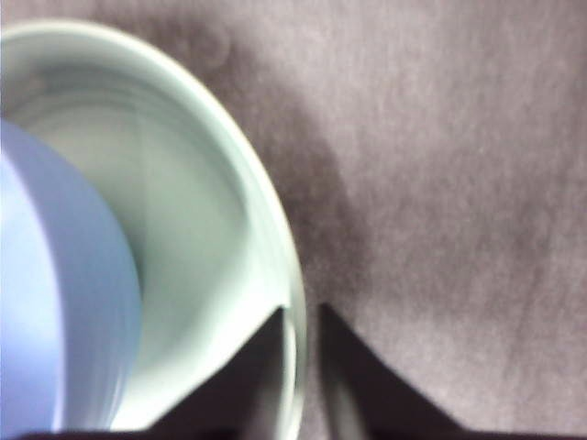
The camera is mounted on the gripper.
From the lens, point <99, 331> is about 12 centimeters away.
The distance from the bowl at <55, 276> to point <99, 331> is 2 centimeters.
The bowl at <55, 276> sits 11 centimeters from the camera.
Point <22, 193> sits 11 centimeters from the camera.
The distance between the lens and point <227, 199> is 15 centimeters.
